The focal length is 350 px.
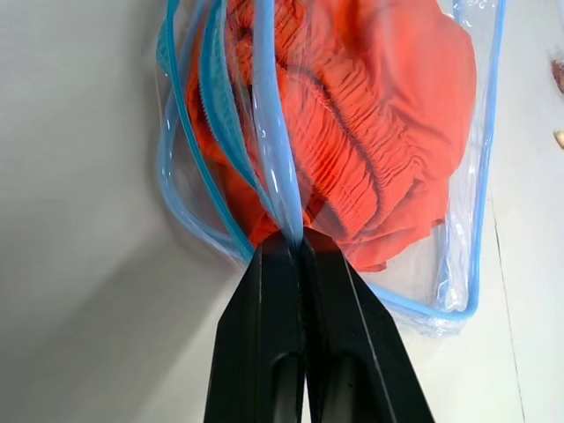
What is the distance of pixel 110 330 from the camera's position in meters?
0.102

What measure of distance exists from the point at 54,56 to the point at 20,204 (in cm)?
5.0

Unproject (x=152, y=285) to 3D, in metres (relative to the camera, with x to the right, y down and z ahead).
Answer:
(-0.039, 0.024, 0.111)

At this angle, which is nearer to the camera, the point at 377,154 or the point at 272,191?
the point at 272,191

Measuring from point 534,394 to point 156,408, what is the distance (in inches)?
11.47

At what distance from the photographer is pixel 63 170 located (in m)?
0.105

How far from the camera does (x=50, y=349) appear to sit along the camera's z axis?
9.3cm

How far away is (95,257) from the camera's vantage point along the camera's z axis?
0.104 metres

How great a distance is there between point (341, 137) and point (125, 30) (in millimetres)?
87

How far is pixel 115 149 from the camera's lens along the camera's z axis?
115mm

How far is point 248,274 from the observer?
7.3 centimetres

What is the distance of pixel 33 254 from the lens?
0.314 feet

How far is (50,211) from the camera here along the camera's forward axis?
0.101 meters

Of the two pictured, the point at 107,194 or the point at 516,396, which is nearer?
the point at 107,194

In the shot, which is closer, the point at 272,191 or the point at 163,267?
the point at 272,191

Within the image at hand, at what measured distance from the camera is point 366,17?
0.129 meters

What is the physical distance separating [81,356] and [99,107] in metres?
0.078

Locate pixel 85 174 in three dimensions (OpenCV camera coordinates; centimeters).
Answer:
(-5.9, -1.1, 10.8)

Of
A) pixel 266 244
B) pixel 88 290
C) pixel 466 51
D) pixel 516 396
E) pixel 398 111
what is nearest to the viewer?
pixel 266 244

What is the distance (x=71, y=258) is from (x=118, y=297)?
18 mm

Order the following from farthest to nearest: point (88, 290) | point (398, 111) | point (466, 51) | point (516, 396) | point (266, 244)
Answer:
point (516, 396), point (466, 51), point (398, 111), point (88, 290), point (266, 244)

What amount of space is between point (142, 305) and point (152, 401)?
0.094ft

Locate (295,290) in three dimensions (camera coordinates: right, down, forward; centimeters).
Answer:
(0.4, 1.5, 6.7)
